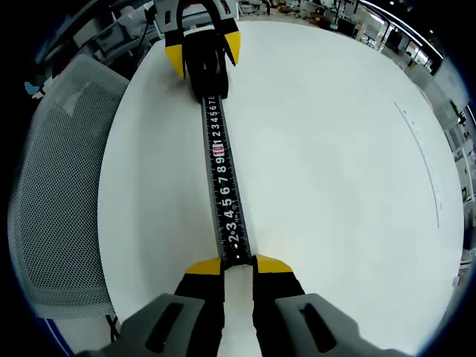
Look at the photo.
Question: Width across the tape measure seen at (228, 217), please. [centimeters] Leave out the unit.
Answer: 2.4

